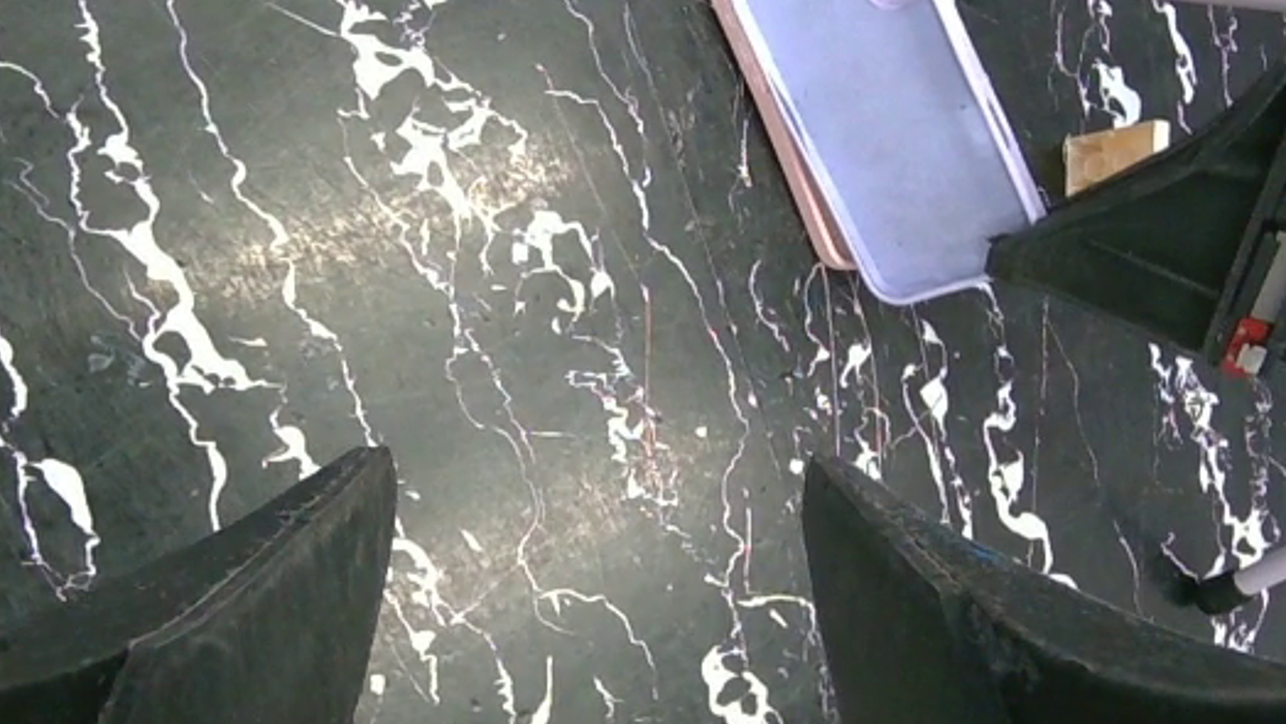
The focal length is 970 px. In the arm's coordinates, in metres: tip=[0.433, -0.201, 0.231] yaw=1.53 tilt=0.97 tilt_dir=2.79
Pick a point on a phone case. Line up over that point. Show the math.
Phone case: at (847, 15)
Spot straight below the gripper: (361, 424)
Gap right in the image ≈ 0.160 m
Gap up in the image ≈ 0.148 m
Image right, in the arm's axes = (cos(yaw), sin(yaw)) = (cos(1.53), sin(1.53)) = (0.041, 0.999)
Image up, in the arm's axes = (-sin(yaw), cos(yaw)) = (-0.999, 0.041)
Move = gap right · image right + gap up · image up = 0.160 · (0.041, 0.999) + 0.148 · (-0.999, 0.041) = (-0.141, 0.166) m
Target = tip + move = (0.433, -0.201) + (-0.141, 0.166) = (0.292, -0.035) m
Distance to move = √((-0.141)² + 0.166²) = 0.218 m
Already lined up (within 0.02 m)? 0.218 ≥ 0.02, so no
